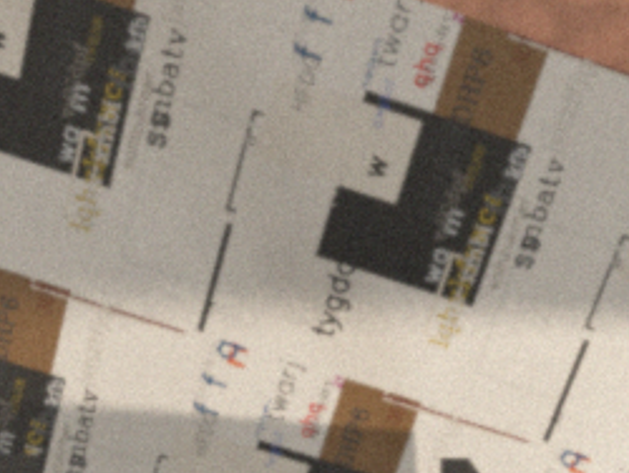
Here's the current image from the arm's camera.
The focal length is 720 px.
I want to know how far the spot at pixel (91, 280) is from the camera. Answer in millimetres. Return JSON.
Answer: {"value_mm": 139}
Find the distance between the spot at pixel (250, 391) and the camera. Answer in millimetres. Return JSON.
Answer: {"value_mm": 138}
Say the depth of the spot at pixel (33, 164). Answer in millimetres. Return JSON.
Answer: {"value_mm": 137}
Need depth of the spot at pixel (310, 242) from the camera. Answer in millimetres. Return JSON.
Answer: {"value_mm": 132}
